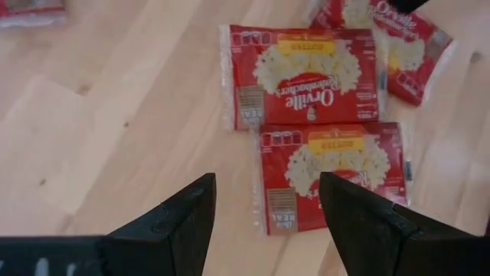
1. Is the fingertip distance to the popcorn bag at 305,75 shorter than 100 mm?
No.
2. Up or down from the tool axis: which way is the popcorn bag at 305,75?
Up.
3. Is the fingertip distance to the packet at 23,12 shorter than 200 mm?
No.
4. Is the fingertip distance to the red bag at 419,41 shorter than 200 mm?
No.
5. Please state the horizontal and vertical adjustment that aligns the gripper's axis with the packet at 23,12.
209 mm to the left, then 87 mm up.
